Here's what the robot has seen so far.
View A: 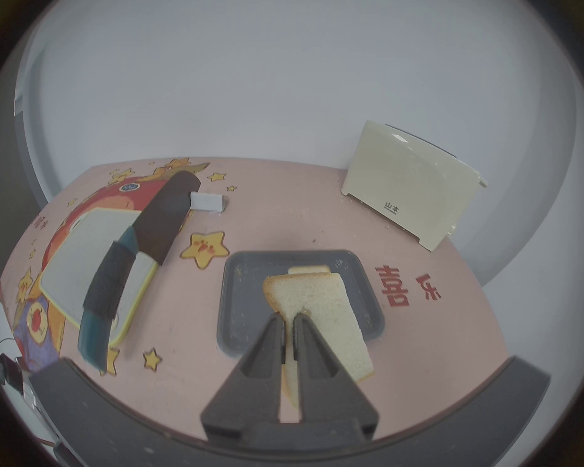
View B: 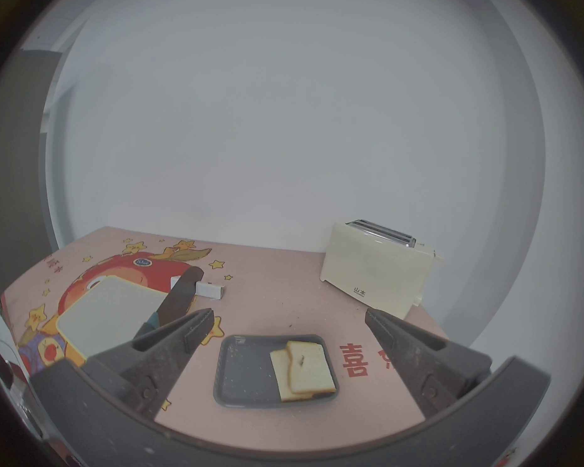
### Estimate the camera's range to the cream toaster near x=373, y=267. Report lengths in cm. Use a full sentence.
The distance between the lens and the cream toaster near x=373, y=267 is 30.6 cm.

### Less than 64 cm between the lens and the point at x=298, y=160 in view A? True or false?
True

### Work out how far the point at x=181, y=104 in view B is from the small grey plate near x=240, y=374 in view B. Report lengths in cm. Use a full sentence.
The point at x=181, y=104 in view B and the small grey plate near x=240, y=374 in view B sit about 68.4 cm from each other.

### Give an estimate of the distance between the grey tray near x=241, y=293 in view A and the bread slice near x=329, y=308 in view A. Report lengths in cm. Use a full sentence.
As the crow flies, the grey tray near x=241, y=293 in view A to the bread slice near x=329, y=308 in view A is 9.9 cm.

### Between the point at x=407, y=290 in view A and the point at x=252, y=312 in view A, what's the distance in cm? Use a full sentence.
The point at x=407, y=290 in view A and the point at x=252, y=312 in view A are 19.7 cm apart.

